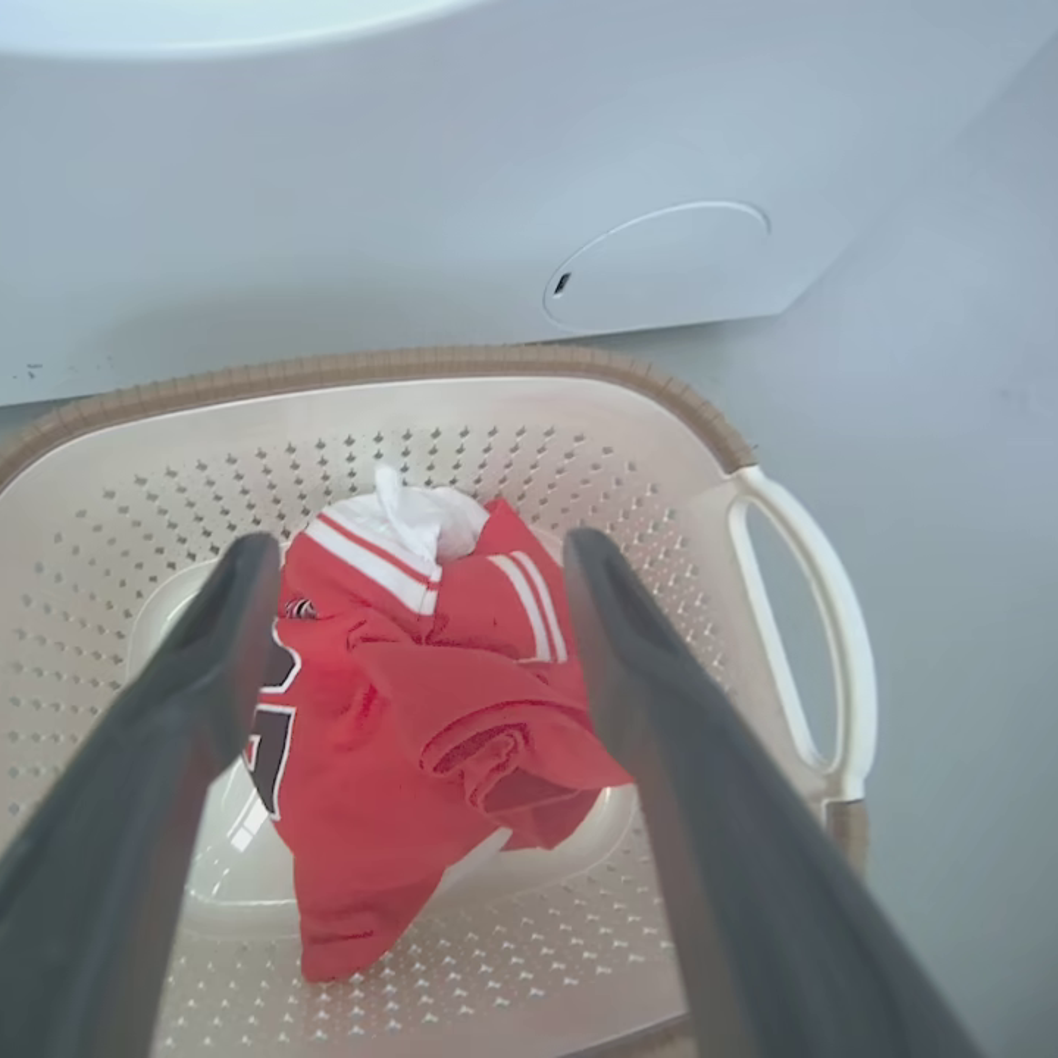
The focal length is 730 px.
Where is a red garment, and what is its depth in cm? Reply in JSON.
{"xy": [425, 744], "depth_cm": 21.2}
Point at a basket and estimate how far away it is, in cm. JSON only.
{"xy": [93, 519], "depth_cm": 30.2}
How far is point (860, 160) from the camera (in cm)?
30.9
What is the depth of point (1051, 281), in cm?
50.2
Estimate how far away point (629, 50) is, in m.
0.233
